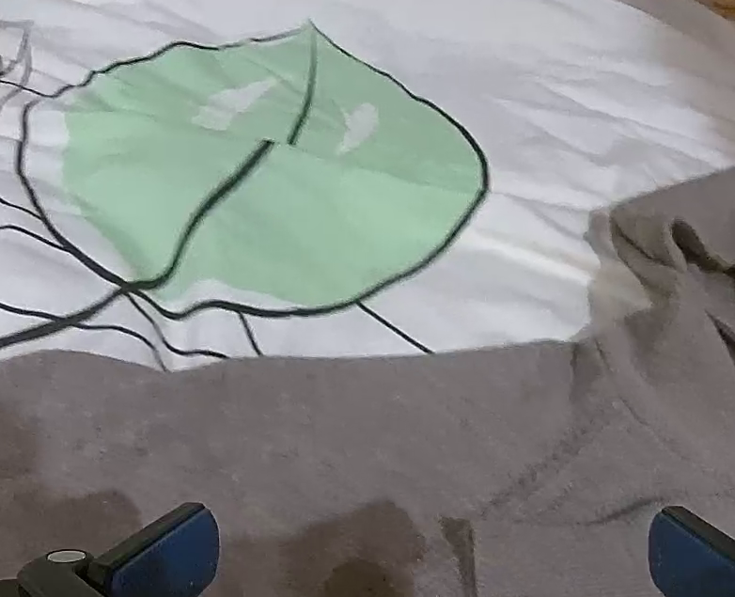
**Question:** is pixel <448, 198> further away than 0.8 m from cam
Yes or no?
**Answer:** no

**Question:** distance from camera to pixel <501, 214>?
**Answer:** roughly 0.335 m

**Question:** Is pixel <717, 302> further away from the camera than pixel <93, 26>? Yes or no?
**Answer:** no

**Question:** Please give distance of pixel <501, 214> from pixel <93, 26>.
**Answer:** roughly 0.274 m

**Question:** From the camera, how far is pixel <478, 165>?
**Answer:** roughly 0.363 m

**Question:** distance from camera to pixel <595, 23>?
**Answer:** roughly 0.507 m

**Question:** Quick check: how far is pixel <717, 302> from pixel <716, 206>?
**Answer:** roughly 0.084 m

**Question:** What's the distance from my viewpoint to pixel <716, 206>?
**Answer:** roughly 0.350 m

